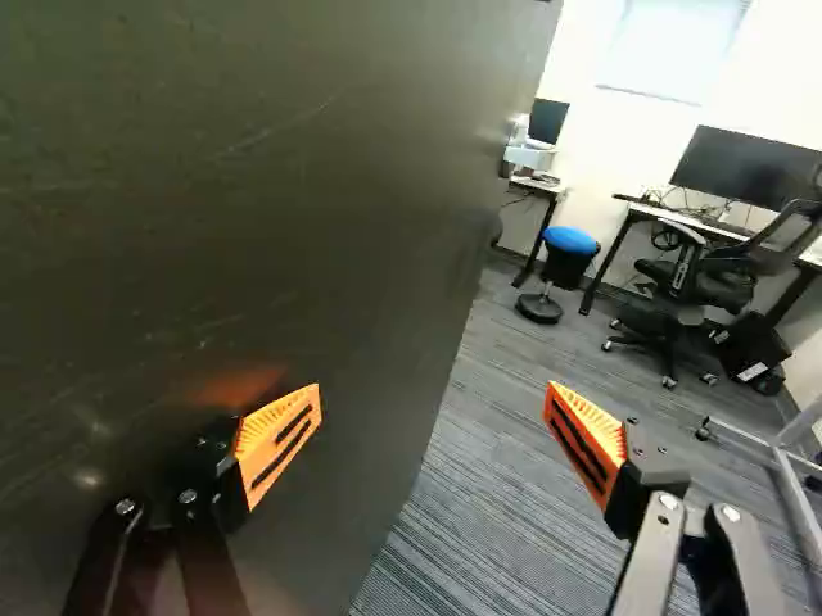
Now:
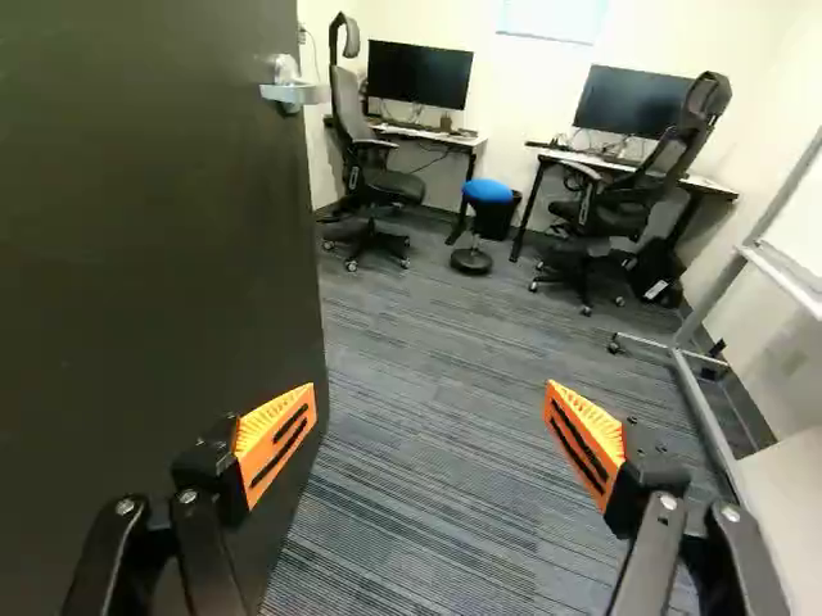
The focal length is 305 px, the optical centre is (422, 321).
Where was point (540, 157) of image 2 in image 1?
[630, 211]
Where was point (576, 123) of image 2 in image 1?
[673, 181]
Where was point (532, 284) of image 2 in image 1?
[606, 343]
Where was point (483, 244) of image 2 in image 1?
[554, 292]
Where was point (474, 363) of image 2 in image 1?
[538, 424]
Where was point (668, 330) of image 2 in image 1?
[766, 422]
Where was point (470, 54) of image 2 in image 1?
[566, 105]
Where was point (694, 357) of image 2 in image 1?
[799, 462]
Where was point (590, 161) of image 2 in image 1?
[687, 221]
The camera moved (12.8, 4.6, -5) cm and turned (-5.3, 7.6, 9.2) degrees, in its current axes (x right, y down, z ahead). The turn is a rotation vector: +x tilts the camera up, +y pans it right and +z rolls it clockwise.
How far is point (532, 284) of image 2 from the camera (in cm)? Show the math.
Same point in image 1: (606, 343)
Lens distortion: small
Corrected for the turn = (606, 343) rotated by (5.3, -7.6, -9.2) degrees = (554, 290)
Parallax in x = 554 - 532 = 22 px
Pixels from centre = 554 - 422 = 132 px
Depth = (focal length * move right - pixels from centre * move ahead) / parallax = (305 * 12.8 - 132 * (-5)) / 22 = (3904 - (-660)) / 22 = 4564 / 22 = 207.5 cm
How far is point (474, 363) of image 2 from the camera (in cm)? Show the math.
Same point in image 1: (538, 424)
Lens distortion: small
Corrected for the turn = (538, 424) rotated by (5.3, -7.6, -9.2) degrees = (503, 375)
Parallax in x = 503 - 474 = 29 px
Pixels from centre = 503 - 422 = 81 px
Depth = (focal length * move right - pixels from centre * move ahead) / parallax = (305 * 12.8 - 81 * (-5)) / 29 = (3904 - (-405)) / 29 = 4309 / 29 = 148.6 cm
